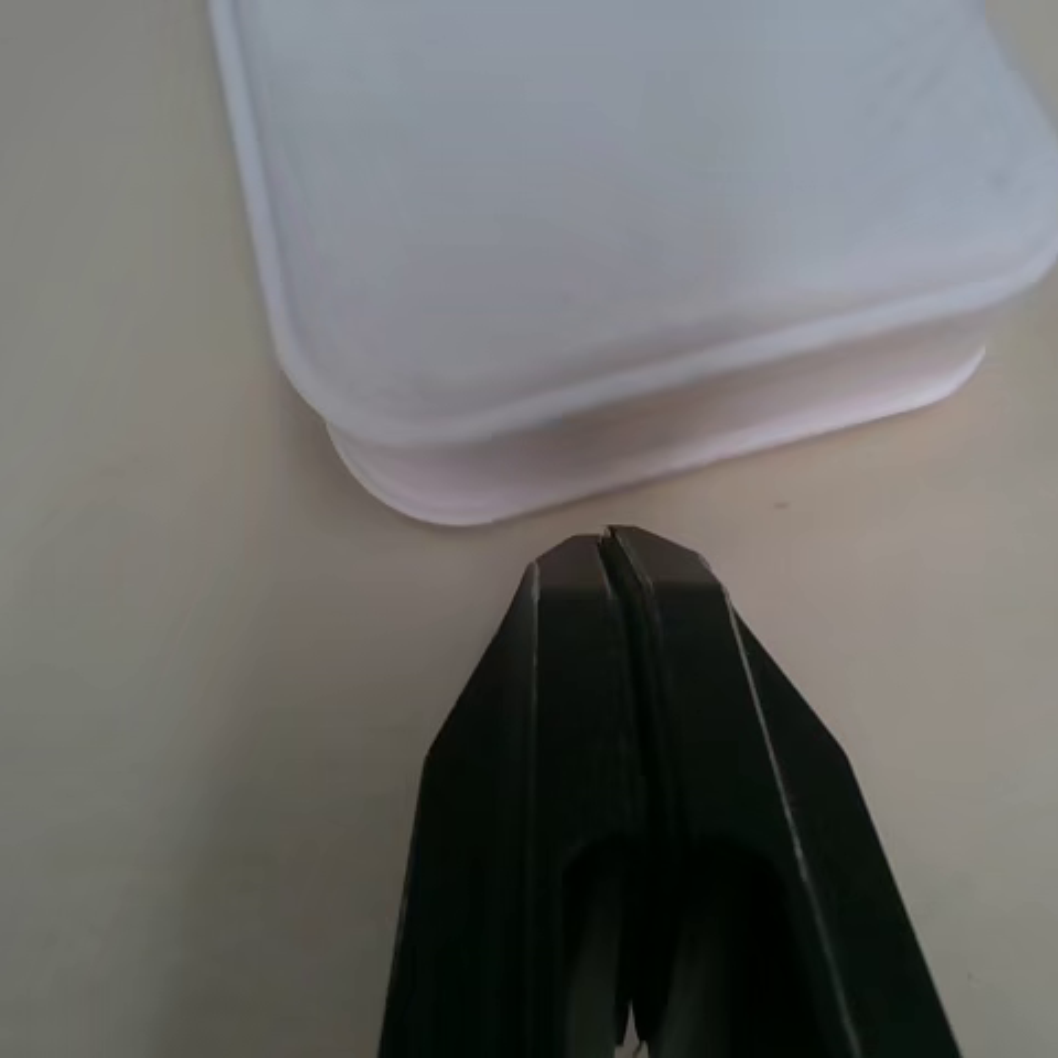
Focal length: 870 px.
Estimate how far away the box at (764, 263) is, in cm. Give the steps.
Actual span: about 9.3 cm
Opposite edges: (258, 263), (1054, 263)
Span in the image = 1054 - 258 = 796 px
Distance from the camera = focal length * actual span / span in the image = 870 * 9.3 / 796 = 10.2 cm
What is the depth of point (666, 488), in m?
0.111
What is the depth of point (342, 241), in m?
0.103
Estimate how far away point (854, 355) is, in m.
0.098
